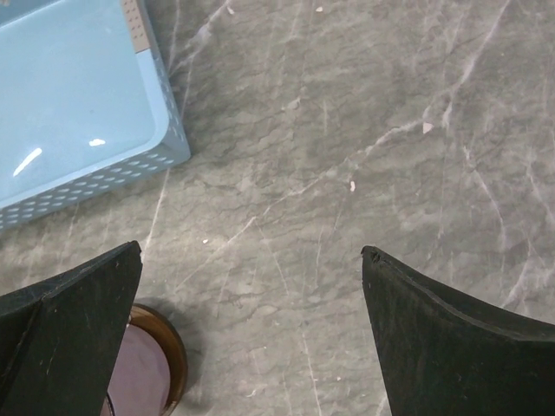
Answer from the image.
how much do we shift the wrist sideways to center the fingers on the basket at pixel (35, 121)
Measure in millimeters. Just the number. Use signs: + is left. +206
Estimate depth: the basket at pixel (35, 121). Measure in millimeters. Just the number. 346
